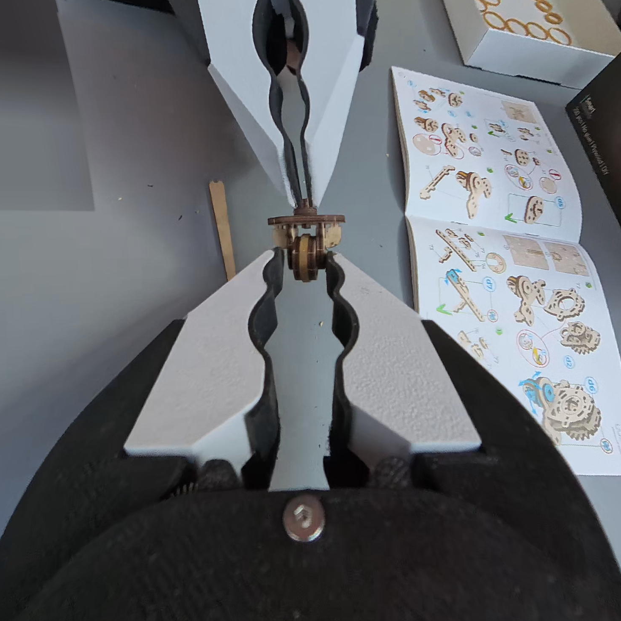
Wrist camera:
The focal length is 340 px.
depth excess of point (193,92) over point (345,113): 9.2 centimeters
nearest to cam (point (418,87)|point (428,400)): Point (428,400)
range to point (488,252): 22.6 centimeters
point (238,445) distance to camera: 7.2 centimeters
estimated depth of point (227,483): 6.0 centimeters
